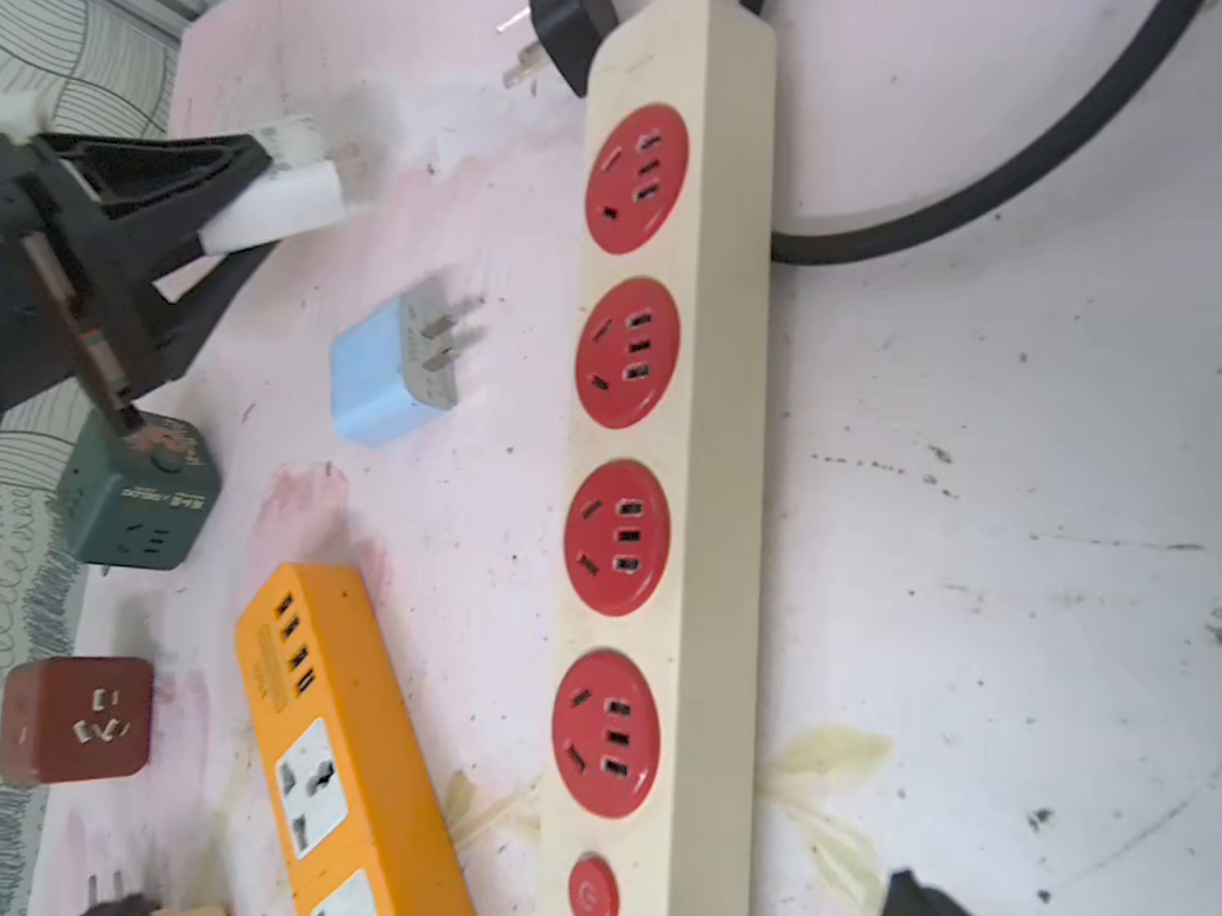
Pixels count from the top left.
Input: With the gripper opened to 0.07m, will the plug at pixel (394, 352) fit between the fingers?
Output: yes
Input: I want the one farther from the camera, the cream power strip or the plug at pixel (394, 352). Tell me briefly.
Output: Probably the plug.
